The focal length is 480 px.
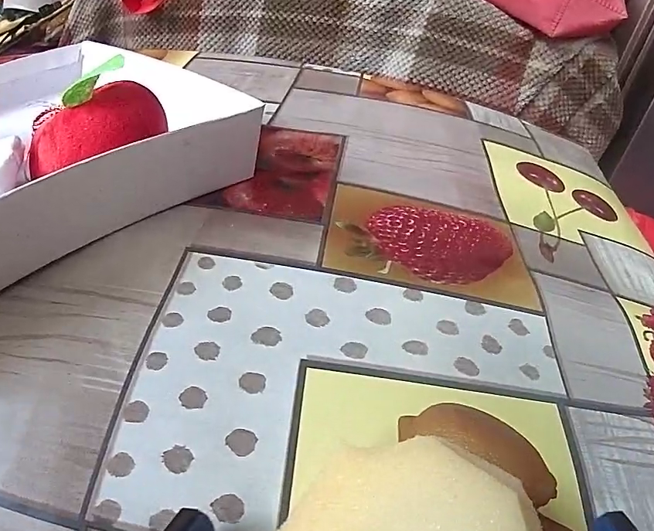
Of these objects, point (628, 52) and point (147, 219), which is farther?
point (628, 52)

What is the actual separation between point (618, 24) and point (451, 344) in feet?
1.537

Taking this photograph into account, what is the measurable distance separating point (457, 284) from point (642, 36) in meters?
0.578

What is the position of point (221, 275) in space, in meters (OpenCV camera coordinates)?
(-0.043, 0.003, 0.191)

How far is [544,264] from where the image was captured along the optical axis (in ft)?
0.789

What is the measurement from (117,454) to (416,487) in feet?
0.285

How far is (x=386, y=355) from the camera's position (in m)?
0.170

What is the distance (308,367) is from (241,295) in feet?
0.139

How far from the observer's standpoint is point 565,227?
0.286 meters

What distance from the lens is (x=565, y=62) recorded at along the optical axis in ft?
1.516

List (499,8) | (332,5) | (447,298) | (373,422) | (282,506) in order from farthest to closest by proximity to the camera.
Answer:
(332,5), (499,8), (447,298), (373,422), (282,506)

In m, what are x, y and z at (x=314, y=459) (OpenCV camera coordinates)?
(-0.005, 0.056, 0.132)

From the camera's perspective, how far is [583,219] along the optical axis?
0.301 m

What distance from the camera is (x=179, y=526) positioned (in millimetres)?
88

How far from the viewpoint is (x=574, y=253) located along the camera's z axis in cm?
26.0

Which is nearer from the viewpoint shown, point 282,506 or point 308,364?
point 282,506

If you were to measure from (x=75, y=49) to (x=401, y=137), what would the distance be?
0.287 m

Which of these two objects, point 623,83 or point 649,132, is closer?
point 649,132

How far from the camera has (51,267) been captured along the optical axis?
180 mm

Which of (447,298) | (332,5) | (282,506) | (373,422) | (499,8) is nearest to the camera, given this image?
(282,506)

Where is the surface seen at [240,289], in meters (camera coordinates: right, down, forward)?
(-0.034, 0.009, 0.186)

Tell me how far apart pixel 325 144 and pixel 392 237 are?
108mm

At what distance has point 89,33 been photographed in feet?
1.870
